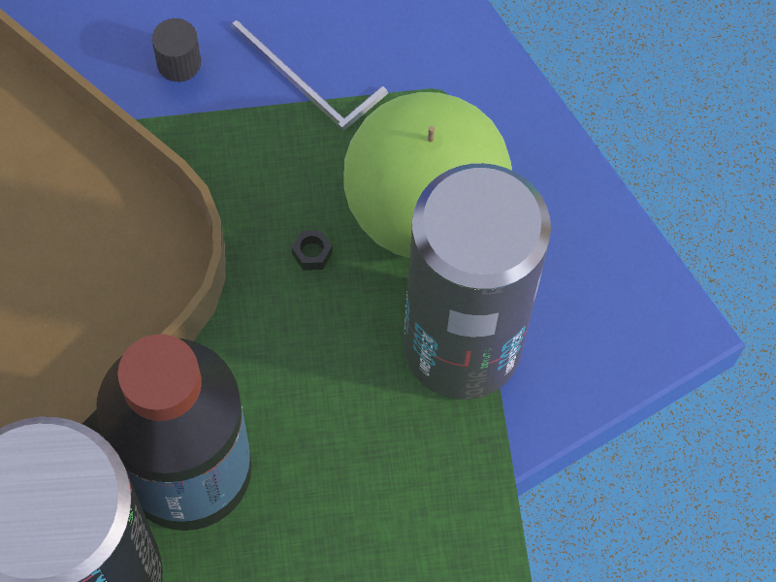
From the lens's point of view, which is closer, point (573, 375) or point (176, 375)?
point (176, 375)

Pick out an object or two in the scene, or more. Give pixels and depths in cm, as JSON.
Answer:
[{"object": "nut", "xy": [307, 240], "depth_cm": 79.6}, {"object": "cap", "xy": [177, 49], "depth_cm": 81.2}]

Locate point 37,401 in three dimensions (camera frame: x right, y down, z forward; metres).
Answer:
(-0.155, 0.049, 0.765)

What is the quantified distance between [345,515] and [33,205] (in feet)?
0.678

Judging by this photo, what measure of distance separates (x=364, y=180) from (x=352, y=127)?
7.9cm

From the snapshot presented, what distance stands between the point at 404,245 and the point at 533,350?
0.078 m

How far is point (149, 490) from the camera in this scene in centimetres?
69.5

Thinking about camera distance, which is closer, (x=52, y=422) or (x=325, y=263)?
(x=52, y=422)

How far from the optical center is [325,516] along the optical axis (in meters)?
0.750

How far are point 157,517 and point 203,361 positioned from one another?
9.6cm

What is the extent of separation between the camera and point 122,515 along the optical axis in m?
0.625

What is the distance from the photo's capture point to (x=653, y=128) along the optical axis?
71.93 inches

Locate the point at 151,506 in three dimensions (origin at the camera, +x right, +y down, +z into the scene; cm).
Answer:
(-9.8, 9.0, 72.0)

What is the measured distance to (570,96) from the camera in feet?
6.038

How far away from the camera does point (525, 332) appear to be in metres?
0.732

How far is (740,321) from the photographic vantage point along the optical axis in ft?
5.718

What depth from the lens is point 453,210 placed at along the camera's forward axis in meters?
0.659
